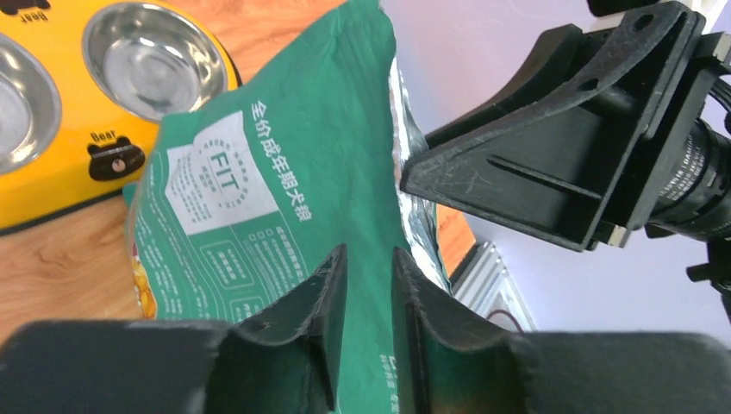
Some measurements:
the surface at (328,306) z-depth (cm): 9
the surface at (527,254) z-depth (cm): 80
the surface at (162,297) z-depth (cm): 25
the surface at (510,278) z-depth (cm): 85
